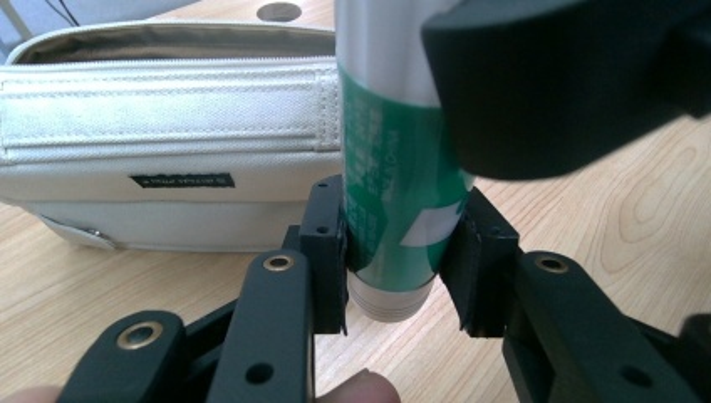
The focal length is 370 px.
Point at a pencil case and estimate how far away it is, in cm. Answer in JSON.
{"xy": [171, 141], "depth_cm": 13.1}
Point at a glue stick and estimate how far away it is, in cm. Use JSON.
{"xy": [408, 185], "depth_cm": 6.2}
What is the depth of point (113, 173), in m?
0.139
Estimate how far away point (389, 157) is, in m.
0.057
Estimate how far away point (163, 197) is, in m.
0.161
